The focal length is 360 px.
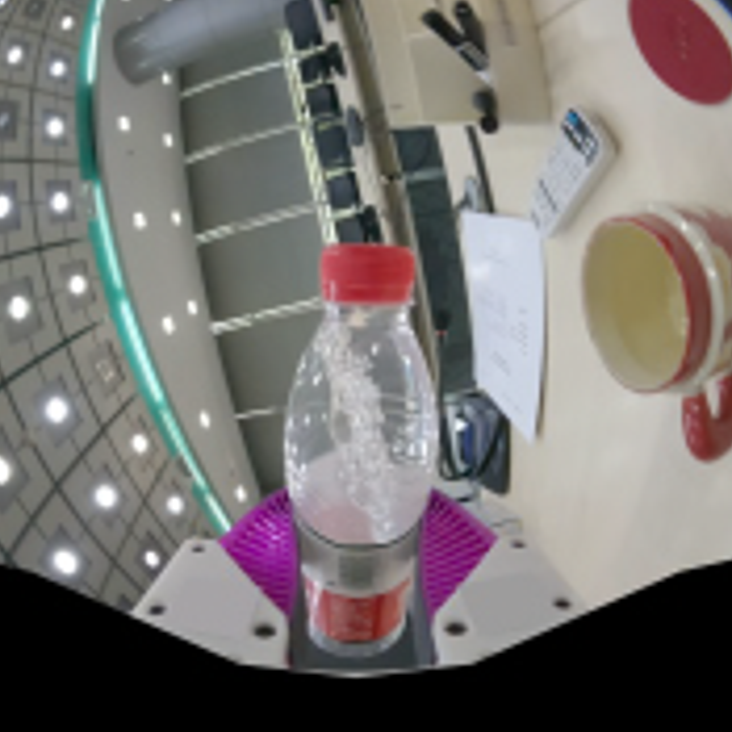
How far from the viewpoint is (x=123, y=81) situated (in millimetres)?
2397

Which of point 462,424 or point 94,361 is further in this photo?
point 94,361

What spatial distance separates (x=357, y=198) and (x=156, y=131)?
2.913 metres

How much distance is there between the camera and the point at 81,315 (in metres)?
2.152

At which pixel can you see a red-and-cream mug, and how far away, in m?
[667,299], 0.107 m

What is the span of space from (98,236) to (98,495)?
2337 mm

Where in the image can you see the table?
(558, 6)

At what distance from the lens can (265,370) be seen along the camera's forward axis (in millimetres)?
5085

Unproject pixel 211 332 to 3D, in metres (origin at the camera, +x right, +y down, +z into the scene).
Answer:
(-2.156, -0.448, 4.769)

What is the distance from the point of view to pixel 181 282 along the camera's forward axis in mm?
4042

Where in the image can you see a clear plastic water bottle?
(361, 424)

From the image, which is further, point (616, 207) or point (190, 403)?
point (190, 403)

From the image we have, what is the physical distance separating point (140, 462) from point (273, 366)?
8.742 feet

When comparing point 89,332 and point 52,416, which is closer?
point 52,416

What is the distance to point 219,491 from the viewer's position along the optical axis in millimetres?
3973

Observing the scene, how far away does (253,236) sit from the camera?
15.261ft

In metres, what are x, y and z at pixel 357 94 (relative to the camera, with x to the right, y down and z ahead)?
(-0.029, -1.167, 1.255)

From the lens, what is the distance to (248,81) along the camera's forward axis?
398.0cm

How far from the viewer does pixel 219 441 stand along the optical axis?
14.330 feet

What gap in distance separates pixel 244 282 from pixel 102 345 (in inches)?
103.87
